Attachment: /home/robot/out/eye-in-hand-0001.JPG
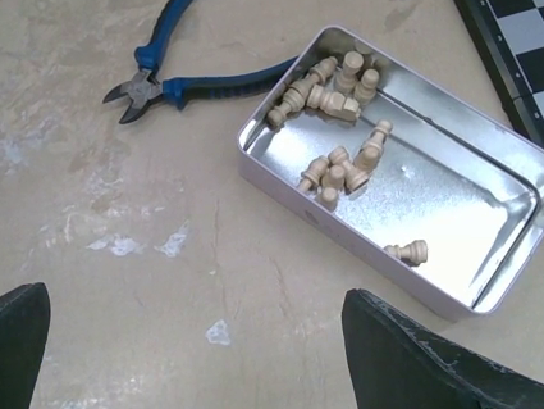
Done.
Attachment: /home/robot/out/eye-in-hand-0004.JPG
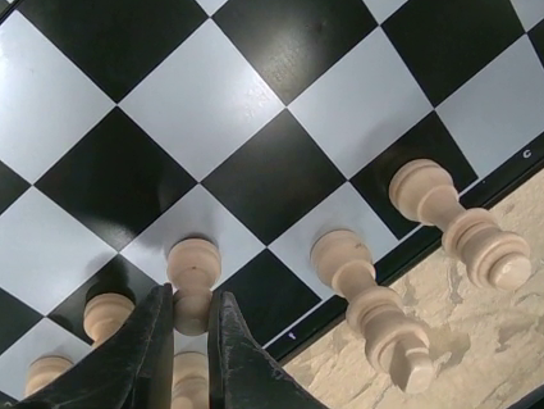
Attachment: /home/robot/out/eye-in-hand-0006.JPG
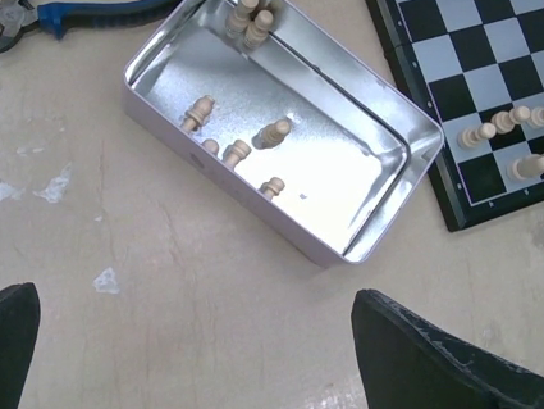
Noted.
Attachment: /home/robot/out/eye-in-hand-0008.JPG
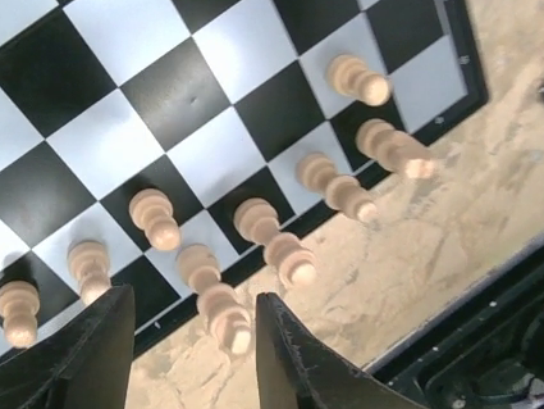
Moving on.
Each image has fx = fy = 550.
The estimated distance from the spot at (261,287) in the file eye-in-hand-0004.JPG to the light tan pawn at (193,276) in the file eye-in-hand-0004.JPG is 1.3 inches.
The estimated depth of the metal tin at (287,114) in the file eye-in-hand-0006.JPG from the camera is 15.8 inches.
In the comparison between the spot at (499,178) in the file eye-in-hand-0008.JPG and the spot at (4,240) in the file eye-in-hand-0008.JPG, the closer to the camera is the spot at (4,240) in the file eye-in-hand-0008.JPG.
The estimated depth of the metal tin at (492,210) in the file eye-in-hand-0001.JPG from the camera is 15.8 inches.
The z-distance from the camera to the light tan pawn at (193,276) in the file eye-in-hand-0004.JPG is 6.0 inches.
